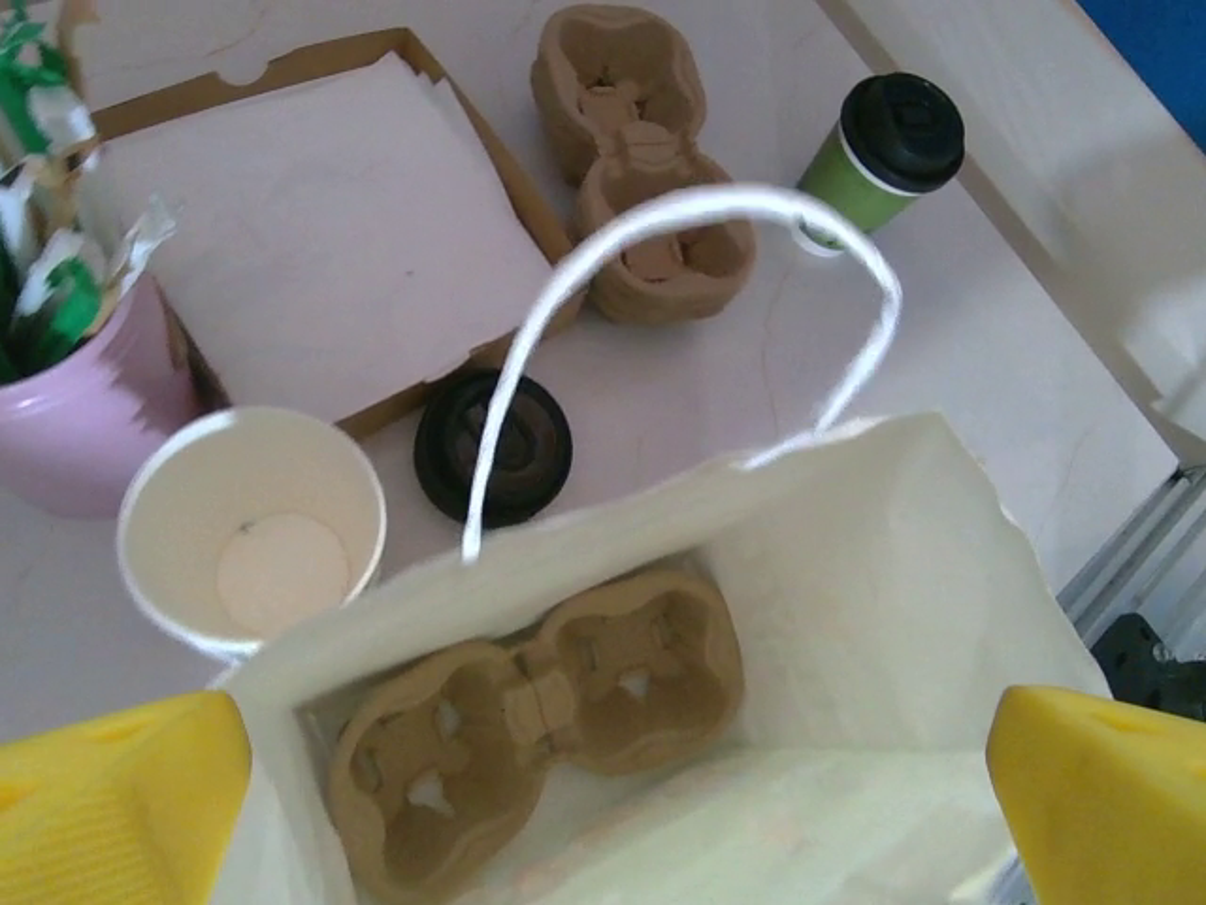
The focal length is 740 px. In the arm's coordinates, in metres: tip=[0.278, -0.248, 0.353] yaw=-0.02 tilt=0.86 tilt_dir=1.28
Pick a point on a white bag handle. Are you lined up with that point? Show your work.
White bag handle: pixel (705, 206)
Spot straight below the gripper: (434, 738)
Gap right in the picture ~ 0.142 m
Gap up in the picture ~ 0.313 m
Picture right, in the arm's axes = (cos(yaw), sin(yaw)) = (cos(-0.02), sin(-0.02)) = (1.000, -0.020)
Picture up, in the arm's axes = (-sin(yaw), cos(yaw)) = (0.020, 1.000)
Move = gap right * picture right + gap up * picture up = 0.142 * (1.000, -0.020) + 0.313 * (0.020, 1.000) = (0.148, 0.310) m
New position = tip + move = (0.278, -0.248) + (0.148, 0.310) = (0.426, 0.062) m
Length of the move = sqrt(0.148**2 + 0.310**2) = 0.344 m
Lined up (within 0.02 m)? 0.344 >= 0.02, so no
